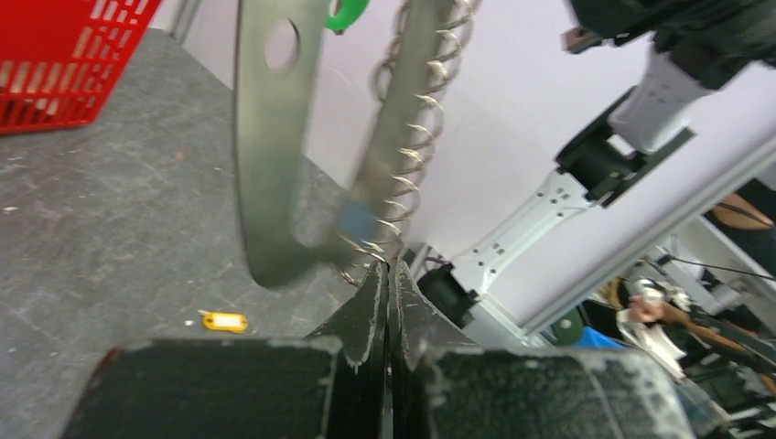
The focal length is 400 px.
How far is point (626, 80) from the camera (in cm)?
66.7
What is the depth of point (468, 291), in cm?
52.0
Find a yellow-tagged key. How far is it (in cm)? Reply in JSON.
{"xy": [230, 322], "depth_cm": 44.1}
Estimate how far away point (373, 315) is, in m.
0.094
